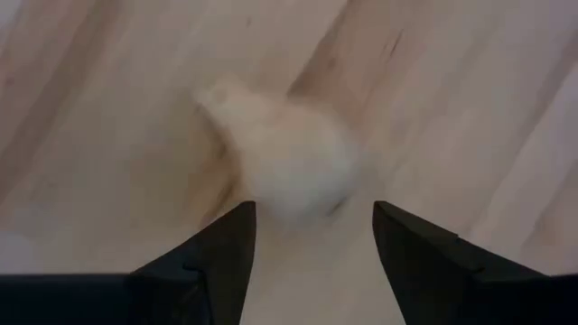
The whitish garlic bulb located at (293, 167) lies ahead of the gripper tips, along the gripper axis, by 2.2 centimeters.
